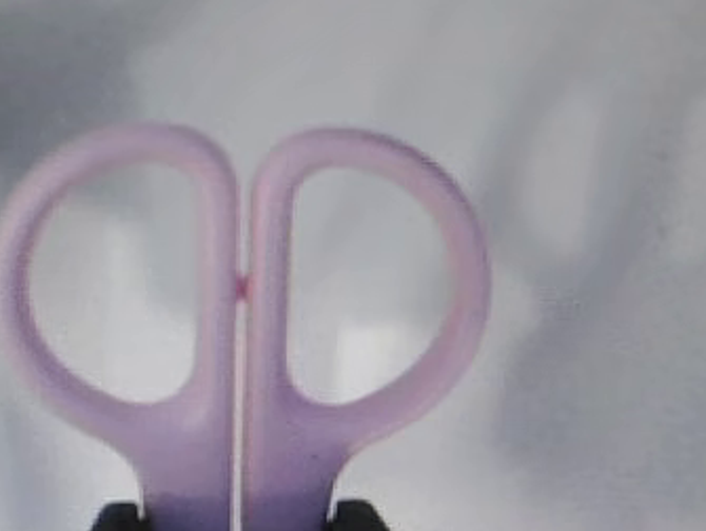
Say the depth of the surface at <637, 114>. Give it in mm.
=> 174 mm
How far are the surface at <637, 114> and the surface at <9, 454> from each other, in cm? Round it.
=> 12 cm
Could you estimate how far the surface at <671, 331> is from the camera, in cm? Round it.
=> 18 cm
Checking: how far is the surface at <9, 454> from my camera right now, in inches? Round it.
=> 7 in
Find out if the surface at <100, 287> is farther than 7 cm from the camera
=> yes
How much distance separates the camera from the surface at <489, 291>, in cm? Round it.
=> 16 cm
